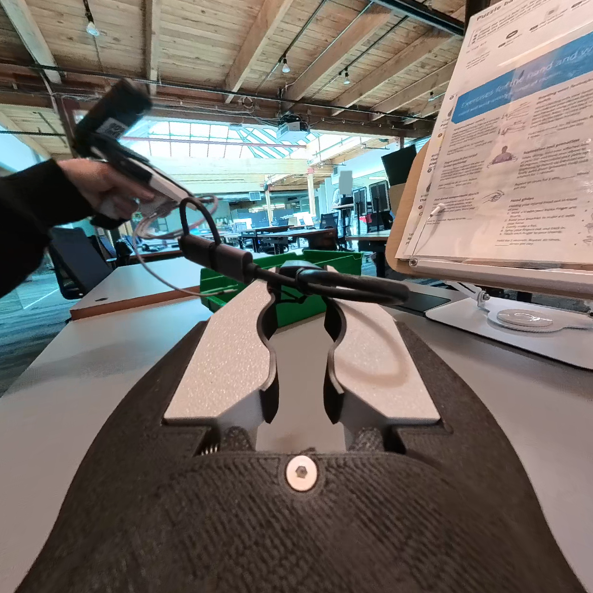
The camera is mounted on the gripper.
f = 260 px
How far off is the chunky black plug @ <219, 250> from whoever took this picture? 12.9 centimeters or so.
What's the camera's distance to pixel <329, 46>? The depth is 388.7 centimeters.
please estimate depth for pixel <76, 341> About 50.2 centimeters.
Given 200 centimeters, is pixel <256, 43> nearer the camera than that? no
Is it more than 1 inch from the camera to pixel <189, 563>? yes
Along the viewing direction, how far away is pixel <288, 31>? 353.6 centimeters or so.
